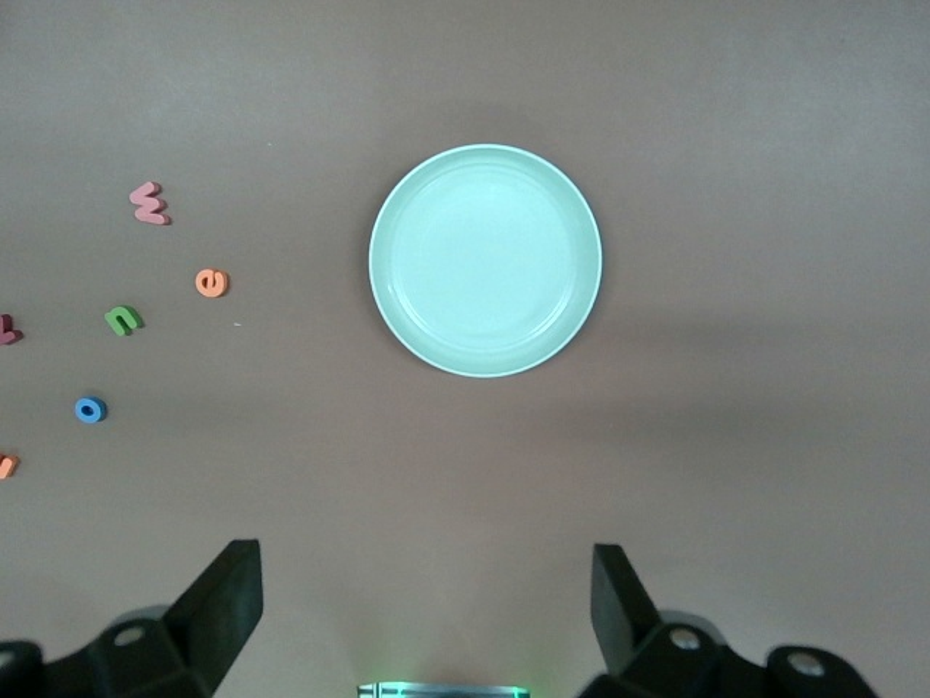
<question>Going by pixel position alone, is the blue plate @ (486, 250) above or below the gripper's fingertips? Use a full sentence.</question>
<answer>In the shot, the blue plate @ (486, 250) is above the gripper's fingertips.</answer>
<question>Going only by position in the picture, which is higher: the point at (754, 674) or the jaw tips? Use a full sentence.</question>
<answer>The jaw tips are higher in the picture.</answer>
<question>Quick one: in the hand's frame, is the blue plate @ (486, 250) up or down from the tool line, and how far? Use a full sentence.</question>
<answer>The up/down offset of the blue plate @ (486, 250) from the tool axis, in the gripper's frame, is 10.9 cm up.</answer>
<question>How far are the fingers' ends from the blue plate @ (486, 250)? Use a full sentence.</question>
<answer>Measured from the fingertips, the blue plate @ (486, 250) is 36.3 cm away.</answer>
